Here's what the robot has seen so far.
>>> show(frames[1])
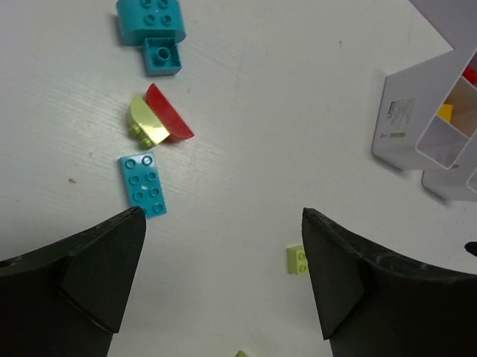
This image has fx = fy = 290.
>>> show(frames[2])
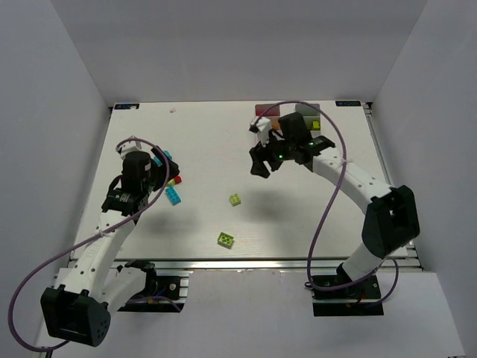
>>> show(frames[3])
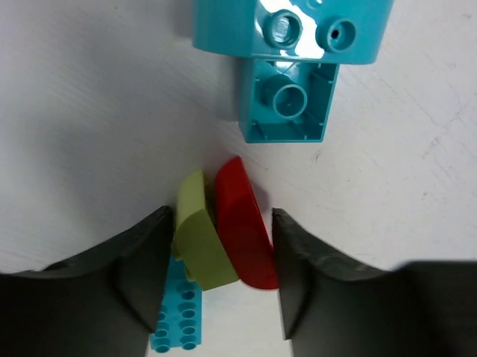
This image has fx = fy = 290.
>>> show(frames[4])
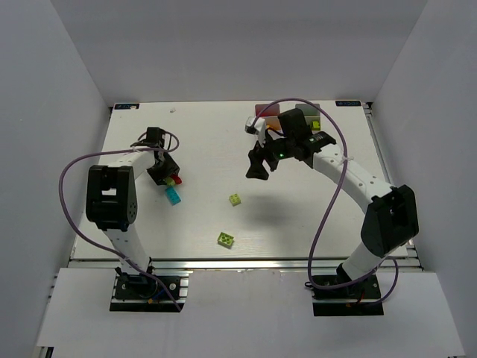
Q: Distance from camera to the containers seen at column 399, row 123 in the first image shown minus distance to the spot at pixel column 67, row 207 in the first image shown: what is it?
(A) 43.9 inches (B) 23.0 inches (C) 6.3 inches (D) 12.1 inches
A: (C) 6.3 inches
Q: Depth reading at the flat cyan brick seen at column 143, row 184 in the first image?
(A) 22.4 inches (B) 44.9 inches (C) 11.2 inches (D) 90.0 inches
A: (C) 11.2 inches
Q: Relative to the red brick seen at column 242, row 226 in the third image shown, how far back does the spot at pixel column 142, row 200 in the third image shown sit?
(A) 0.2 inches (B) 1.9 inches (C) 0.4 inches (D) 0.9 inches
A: (D) 0.9 inches
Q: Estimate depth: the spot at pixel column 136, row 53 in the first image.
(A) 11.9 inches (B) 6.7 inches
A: (A) 11.9 inches
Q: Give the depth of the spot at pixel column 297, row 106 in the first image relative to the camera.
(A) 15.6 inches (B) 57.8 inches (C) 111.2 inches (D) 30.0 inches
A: (A) 15.6 inches
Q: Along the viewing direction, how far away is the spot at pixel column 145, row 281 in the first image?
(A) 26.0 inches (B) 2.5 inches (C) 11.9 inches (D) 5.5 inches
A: (C) 11.9 inches
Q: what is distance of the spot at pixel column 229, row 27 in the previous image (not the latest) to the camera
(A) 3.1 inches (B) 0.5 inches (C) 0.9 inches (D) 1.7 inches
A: (A) 3.1 inches
